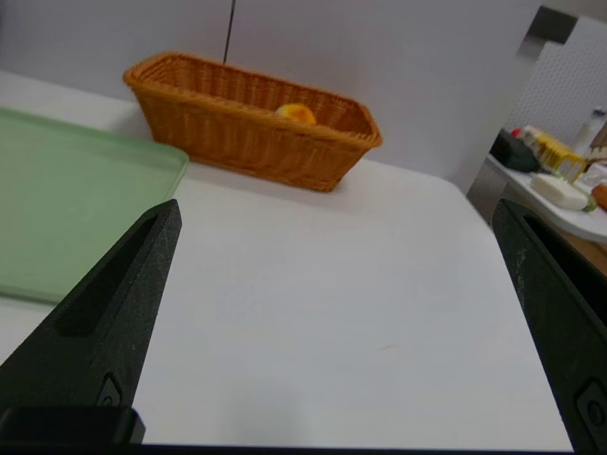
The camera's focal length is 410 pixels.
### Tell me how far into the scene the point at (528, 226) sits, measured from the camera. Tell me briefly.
The point at (528, 226) sits 103 millimetres from the camera.

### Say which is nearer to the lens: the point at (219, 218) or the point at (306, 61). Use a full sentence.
Looking at the point at (219, 218) and the point at (306, 61), the camera sits closer to the point at (219, 218).

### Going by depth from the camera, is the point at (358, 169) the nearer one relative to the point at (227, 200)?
no

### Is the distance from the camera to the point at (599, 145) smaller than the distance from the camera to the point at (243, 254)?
no

